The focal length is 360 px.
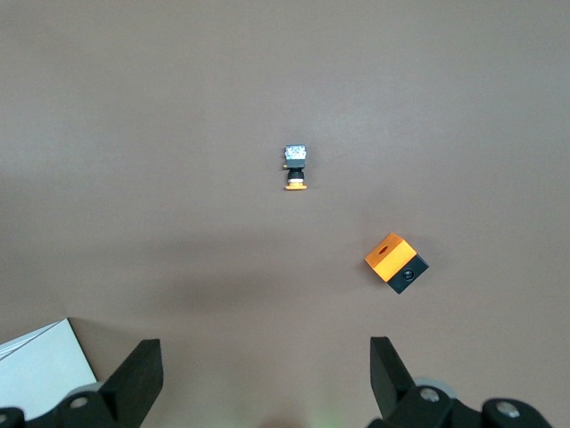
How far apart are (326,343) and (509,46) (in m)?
0.638

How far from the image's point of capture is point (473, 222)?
0.656 metres

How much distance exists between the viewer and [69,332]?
0.679 metres

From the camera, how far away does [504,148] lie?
63.8 cm

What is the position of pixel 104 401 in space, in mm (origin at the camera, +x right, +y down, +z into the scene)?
(-56, 59, 110)

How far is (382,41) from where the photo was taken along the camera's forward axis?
620 millimetres

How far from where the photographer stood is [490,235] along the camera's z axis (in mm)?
658

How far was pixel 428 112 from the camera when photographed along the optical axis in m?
0.633

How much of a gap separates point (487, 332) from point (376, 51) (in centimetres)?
57.0

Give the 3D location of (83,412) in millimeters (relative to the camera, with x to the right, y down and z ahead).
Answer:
(-58, 57, 101)

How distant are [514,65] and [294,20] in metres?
0.398

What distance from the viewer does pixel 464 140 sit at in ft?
2.094

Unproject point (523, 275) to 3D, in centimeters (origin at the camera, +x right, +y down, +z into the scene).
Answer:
(45.6, 11.9, 66.7)

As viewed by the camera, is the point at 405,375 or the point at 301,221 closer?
the point at 405,375

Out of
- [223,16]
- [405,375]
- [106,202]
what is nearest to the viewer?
[405,375]

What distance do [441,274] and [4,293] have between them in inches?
33.21

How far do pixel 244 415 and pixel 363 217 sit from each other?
0.465 metres

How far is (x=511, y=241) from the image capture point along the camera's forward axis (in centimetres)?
65.9

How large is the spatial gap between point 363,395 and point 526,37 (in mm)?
731

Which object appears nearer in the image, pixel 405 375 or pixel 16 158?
pixel 405 375

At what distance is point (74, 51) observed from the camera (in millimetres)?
631

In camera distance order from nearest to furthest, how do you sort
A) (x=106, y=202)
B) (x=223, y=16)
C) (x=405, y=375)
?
(x=405, y=375) < (x=223, y=16) < (x=106, y=202)

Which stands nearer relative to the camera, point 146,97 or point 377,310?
point 146,97
